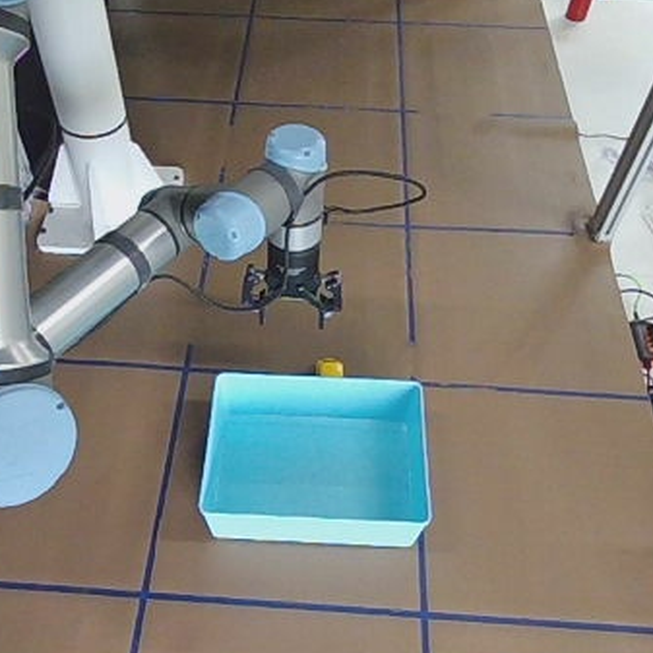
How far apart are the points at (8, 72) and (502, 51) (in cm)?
161.8
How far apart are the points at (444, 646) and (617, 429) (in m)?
0.485
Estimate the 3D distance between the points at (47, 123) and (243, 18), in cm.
89.7
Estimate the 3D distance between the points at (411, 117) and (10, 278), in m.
1.316
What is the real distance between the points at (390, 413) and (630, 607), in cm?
44.8
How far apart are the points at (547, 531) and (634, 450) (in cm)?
22.0
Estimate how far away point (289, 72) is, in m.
1.797
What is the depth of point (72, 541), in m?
1.071
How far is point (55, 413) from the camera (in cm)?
64.9
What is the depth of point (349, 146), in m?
1.617
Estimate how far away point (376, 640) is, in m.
0.986
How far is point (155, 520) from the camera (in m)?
1.090
